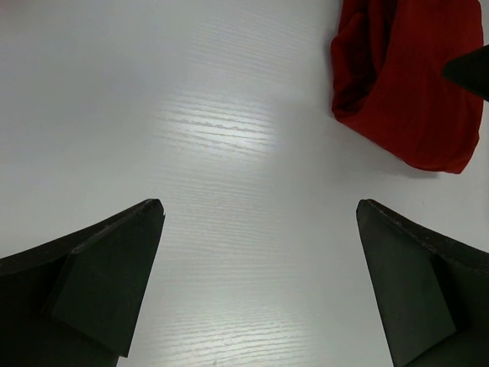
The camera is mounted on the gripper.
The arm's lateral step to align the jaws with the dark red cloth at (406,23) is 13.1 cm right.
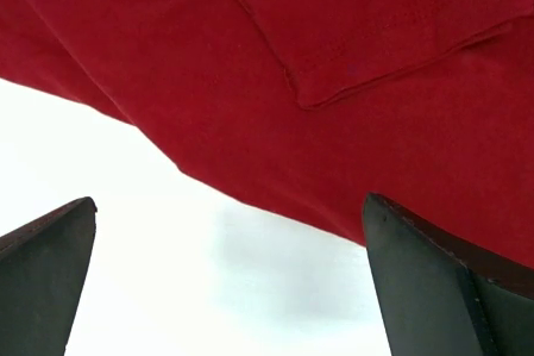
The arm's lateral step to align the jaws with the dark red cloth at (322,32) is 3.9 cm right.
